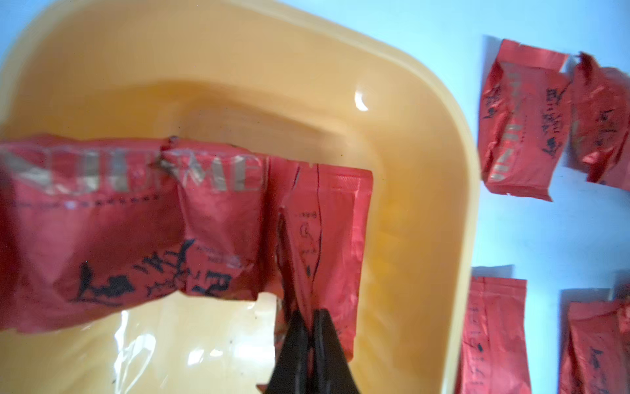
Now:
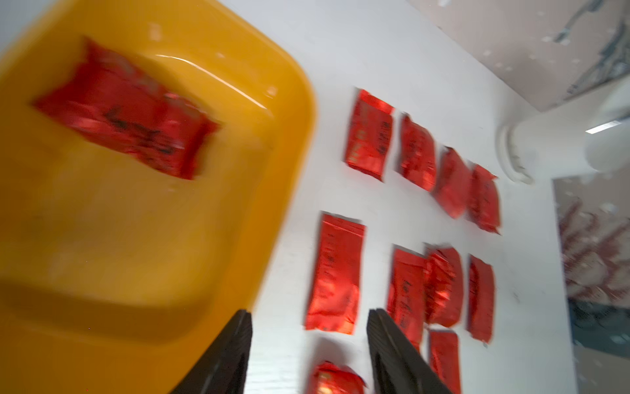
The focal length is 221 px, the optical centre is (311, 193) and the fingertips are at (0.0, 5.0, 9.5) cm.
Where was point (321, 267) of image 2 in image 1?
[467, 364]
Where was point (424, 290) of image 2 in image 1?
[623, 351]
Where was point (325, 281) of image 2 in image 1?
[475, 383]
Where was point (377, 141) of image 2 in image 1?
[540, 133]
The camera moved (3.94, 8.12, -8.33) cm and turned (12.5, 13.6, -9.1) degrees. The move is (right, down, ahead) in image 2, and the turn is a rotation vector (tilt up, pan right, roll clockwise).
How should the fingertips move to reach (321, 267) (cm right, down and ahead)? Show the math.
Same point in image 1: (467, 364)
Lens distortion: small
With the camera's turn undone = (467, 364) rotated by (-12.5, -13.6, 9.1) degrees = (390, 449)
Parallax in y = 449 − 267 = 182 px
Pixels from centre = 449 − 193 = 256 px
Depth = (focal length × move down − pixels from centre × move ahead) ÷ parallax = (221 × 8.12 − 256 × (-8.33)) ÷ 182 = (1794.52 − (-2132.48)) ÷ 182 = 3927 ÷ 182 = 21.6 cm
Right of the camera ≈ 1.0 cm
Down from the camera ≈ 6.8 cm
Offset = (right, down, depth) − fingertips = (1.0, 6.8, 21.6) − (0.0, 5.0, 9.5) = (1.0, 1.8, 12.1) cm
Between the fingers? no
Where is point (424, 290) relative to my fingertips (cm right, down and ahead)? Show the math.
Same point in image 1: (623, 351)
Lens distortion: small
With the camera's turn undone = (623, 351) rotated by (-12.5, -13.6, 9.1) degrees = (517, 425)
Parallax in y = 425 − 290 = 135 px
Pixels from centre = 425 − 193 = 232 px
Depth = (focal length × move down − pixels from centre × move ahead) ÷ parallax = (221 × 8.12 − 232 × (-8.33)) ÷ 135 = (1794.52 − (-1932.56)) ÷ 135 = 3727.08 ÷ 135 = 27.6 cm
Right of the camera ≈ 14.1 cm
Down from the camera ≈ 11.4 cm
Offset = (right, down, depth) − fingertips = (14.1, 11.4, 27.6) − (0.0, 5.0, 9.5) = (14.1, 6.4, 18.1) cm
Between the fingers? no
